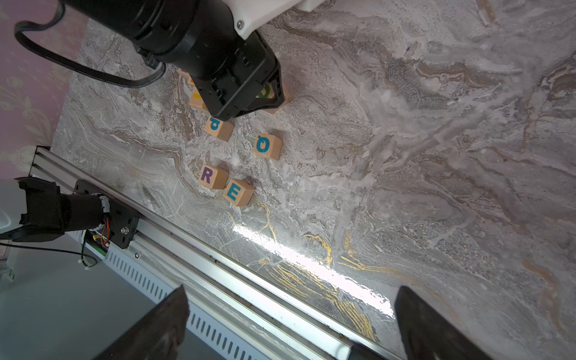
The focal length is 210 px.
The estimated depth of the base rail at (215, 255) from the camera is 34cm.
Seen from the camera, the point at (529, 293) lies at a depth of 22cm.
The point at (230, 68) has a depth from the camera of 17cm.
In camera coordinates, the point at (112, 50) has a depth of 47cm.
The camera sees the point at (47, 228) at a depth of 34cm.
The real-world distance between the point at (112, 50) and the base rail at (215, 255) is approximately 49cm.
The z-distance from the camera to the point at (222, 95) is 17cm.
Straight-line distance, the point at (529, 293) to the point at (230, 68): 35cm.
